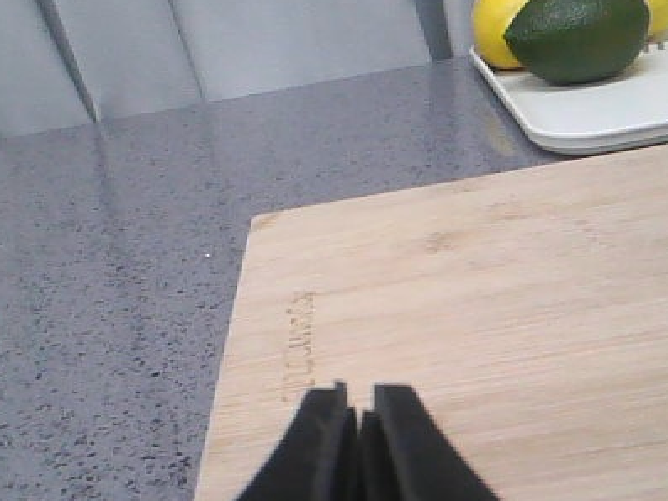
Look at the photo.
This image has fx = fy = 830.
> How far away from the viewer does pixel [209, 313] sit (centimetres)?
33.1 centimetres
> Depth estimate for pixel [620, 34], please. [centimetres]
48.4 centimetres
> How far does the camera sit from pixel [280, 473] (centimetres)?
8.7 centimetres
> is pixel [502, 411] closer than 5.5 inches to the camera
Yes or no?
No
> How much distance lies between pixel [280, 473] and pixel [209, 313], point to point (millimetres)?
248 millimetres
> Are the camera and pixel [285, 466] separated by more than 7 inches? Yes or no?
No
